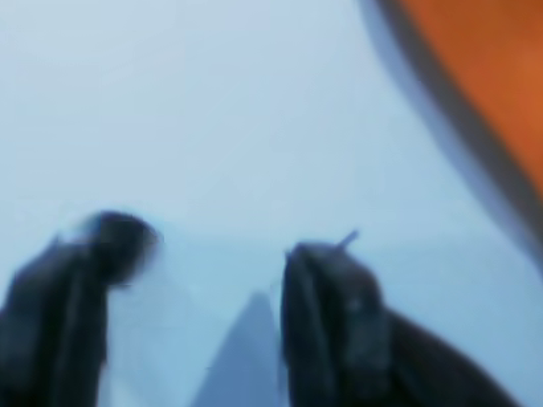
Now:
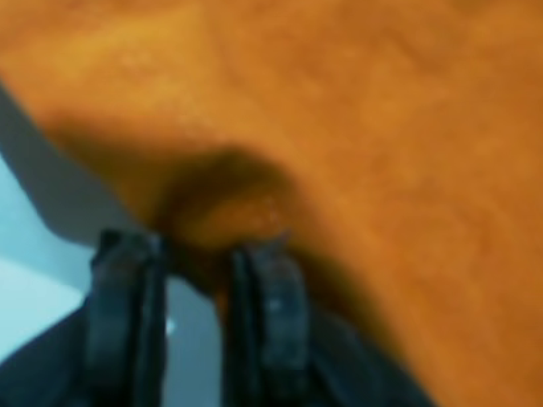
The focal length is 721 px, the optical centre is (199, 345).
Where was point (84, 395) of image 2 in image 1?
on the gripper
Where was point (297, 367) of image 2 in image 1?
on the gripper
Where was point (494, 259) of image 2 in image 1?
out of view
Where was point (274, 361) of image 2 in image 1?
on the gripper
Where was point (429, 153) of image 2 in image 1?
out of view
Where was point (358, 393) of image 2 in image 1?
on the gripper
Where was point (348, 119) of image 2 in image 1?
out of view
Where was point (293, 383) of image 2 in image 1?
on the gripper
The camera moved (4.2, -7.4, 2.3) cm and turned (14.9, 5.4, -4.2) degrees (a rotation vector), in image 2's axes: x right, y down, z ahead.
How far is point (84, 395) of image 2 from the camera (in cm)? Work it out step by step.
In image 1: it moves with the camera, so can't triangulate
Estimated depth ≈ 8.4 cm
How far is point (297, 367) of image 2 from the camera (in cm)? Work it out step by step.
In image 1: it moves with the camera, so can't triangulate
Estimated depth ≈ 8.6 cm
